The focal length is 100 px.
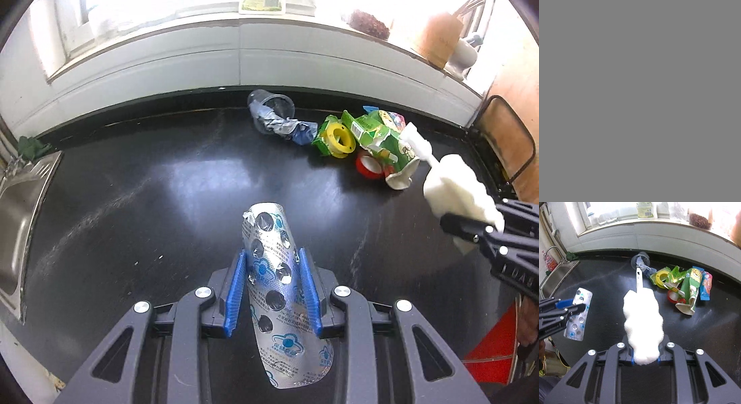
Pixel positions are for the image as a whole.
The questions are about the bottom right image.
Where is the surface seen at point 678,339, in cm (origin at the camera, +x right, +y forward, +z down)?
(9.5, 20.8, 9.0)

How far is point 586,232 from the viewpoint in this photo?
1.225 feet

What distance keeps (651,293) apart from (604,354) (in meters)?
0.08

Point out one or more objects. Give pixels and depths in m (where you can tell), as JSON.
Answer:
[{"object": "blue-orange snack packet", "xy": [706, 286], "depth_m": 0.228}, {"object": "steel sink", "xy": [556, 276]}, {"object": "white fluffy brush", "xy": [643, 323], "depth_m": 0.083}]

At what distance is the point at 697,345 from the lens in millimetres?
189

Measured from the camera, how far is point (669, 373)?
169 millimetres

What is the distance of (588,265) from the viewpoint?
460mm

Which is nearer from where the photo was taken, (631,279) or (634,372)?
(634,372)

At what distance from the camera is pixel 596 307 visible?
0.976ft

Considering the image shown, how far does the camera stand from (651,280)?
0.29 meters

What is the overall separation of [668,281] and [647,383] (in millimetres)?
263

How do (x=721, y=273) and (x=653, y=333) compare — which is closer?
(x=653, y=333)

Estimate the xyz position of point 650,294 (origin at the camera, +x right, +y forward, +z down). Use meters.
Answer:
(0.011, 0.104, -0.010)

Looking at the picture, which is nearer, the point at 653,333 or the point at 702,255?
the point at 653,333

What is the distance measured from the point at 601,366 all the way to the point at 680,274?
0.877 ft

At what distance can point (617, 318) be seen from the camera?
0.26 metres

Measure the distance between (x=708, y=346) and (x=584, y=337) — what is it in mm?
356

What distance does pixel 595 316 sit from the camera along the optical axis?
281 millimetres
